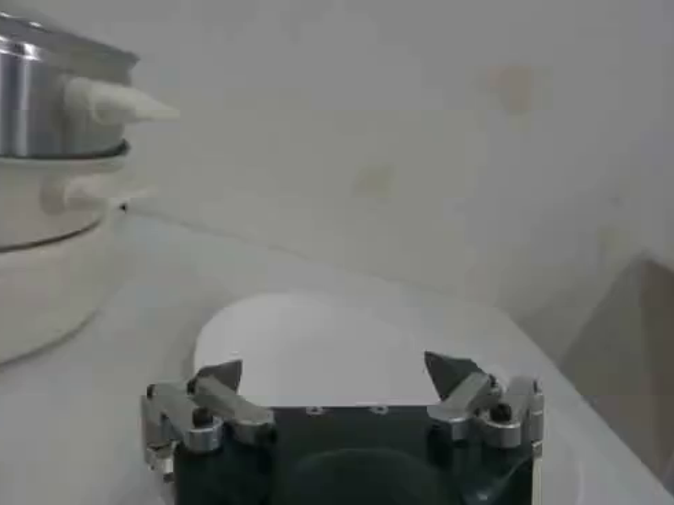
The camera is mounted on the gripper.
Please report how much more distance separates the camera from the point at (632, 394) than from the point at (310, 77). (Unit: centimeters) About 14.8 cm
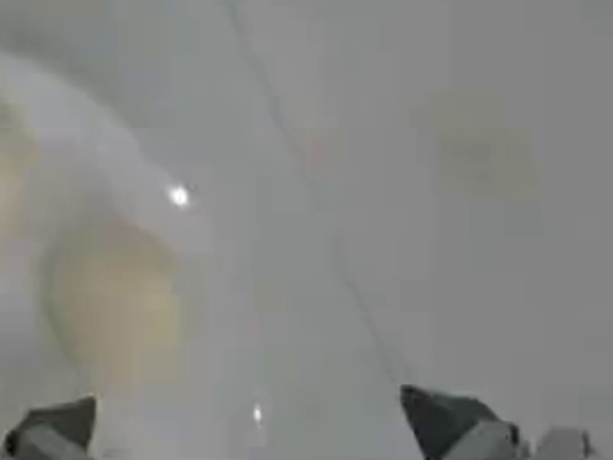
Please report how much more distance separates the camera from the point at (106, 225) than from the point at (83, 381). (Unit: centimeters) About 6.7 cm
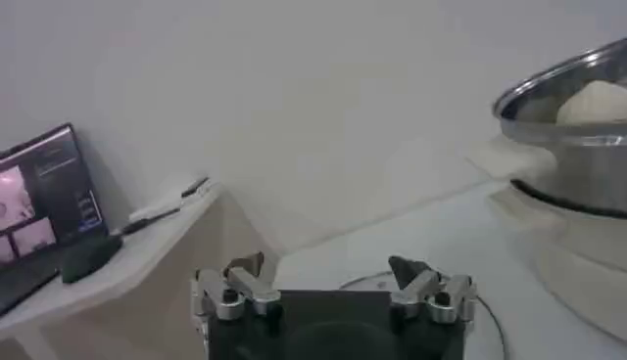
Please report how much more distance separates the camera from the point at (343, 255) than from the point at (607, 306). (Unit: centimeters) About 36.0 cm
